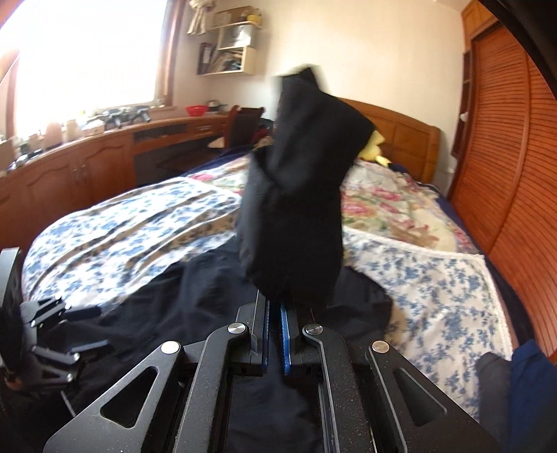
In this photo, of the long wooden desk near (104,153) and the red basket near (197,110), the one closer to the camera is the long wooden desk.
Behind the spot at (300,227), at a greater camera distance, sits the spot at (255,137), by 148.2 cm.
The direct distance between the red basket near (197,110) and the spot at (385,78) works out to 168.1 cm.
